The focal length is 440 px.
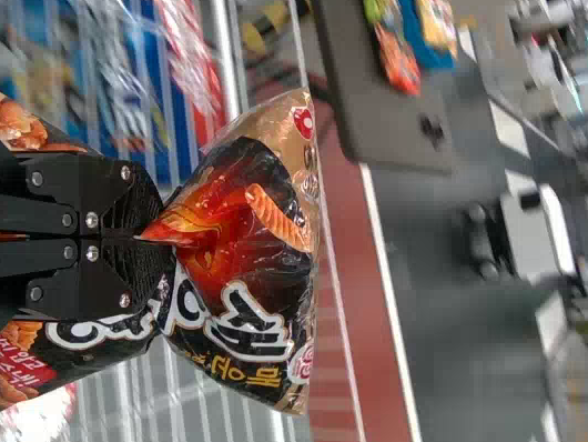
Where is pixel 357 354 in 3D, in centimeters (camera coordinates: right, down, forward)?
(32.5, 68.3, 219.4)

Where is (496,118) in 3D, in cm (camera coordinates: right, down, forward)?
(262.0, -133.3, 556.0)

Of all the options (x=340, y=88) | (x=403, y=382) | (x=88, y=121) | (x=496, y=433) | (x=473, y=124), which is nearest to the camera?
(x=88, y=121)

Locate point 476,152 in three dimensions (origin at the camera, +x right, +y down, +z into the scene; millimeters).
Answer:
(1928, -723, 4546)

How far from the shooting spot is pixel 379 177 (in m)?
2.762

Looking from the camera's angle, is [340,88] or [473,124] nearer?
[340,88]

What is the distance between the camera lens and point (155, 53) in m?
0.438

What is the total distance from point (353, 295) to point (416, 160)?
1.134 meters

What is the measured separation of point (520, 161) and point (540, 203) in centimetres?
300.8

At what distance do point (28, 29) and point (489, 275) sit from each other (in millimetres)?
3859

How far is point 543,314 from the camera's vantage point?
526.5 cm

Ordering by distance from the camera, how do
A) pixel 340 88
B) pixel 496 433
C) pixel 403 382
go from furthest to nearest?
1. pixel 496 433
2. pixel 403 382
3. pixel 340 88

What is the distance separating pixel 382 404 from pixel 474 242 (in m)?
2.078

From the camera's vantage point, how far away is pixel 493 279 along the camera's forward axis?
12.202 feet

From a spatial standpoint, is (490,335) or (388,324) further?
(490,335)

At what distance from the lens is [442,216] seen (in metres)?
3.433

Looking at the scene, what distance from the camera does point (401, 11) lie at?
4.358 feet

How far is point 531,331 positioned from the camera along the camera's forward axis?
4.739 meters

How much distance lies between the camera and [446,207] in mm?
3537

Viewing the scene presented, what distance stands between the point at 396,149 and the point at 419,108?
0.931 ft

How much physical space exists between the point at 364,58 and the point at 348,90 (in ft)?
0.534

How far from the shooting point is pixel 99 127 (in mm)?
426
